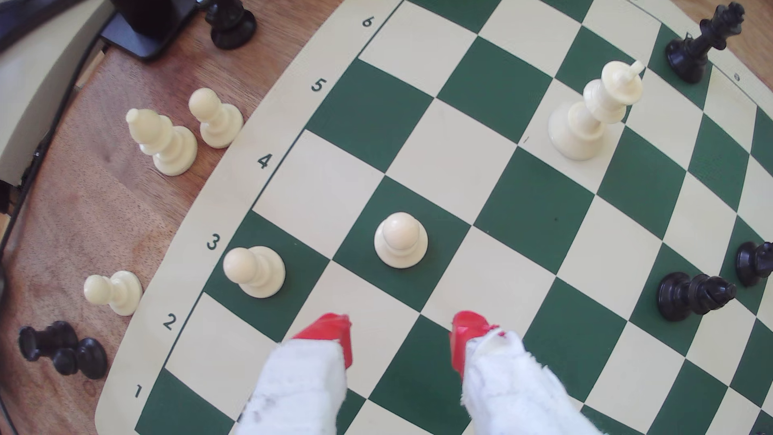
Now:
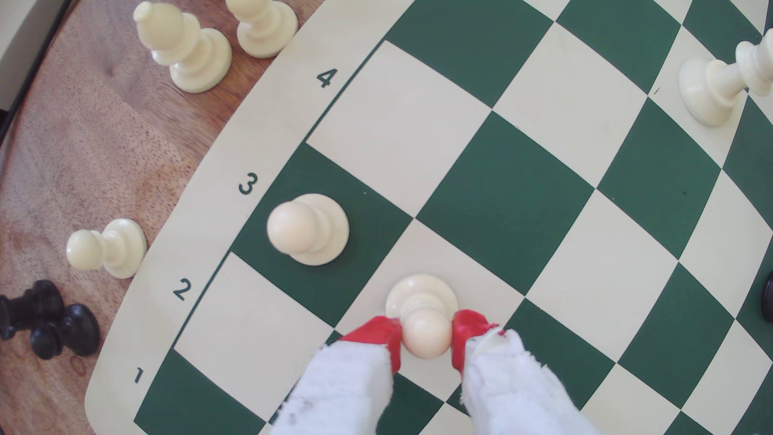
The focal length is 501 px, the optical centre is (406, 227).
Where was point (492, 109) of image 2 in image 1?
[385, 174]
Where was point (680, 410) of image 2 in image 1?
[583, 403]
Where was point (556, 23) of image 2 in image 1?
[436, 99]
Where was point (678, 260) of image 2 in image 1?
[555, 275]
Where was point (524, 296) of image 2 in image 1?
[420, 313]
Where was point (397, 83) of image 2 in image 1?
[315, 161]
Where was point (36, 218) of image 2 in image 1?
[52, 273]
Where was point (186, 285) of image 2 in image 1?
[172, 318]
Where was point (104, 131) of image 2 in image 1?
[105, 205]
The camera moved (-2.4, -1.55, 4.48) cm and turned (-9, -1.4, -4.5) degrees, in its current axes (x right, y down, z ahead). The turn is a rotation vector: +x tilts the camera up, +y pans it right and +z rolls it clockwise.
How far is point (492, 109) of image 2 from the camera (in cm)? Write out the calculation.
Same point in image 1: (385, 174)
Lens distortion: small
Corrected for the turn = (385, 174) rotated by (9, 1.4, 4.5) degrees = (404, 91)
Parallax in x = 404 − 492 = -88 px
Pixels from centre = 404 − 406 = -2 px
Depth = (focal length × move right − pixels from centre × move ahead) / parallax = (501 × (-2.4) − (-2) × 4.48) / (-88) = (-1202.4 − (-8.96)) / (-88) = -1193.44 / (-88) = 13.6 cm
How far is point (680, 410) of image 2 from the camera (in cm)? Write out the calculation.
Same point in image 1: (583, 403)
Lens distortion: too large to triangulate
Depth ≈ 13.0 cm
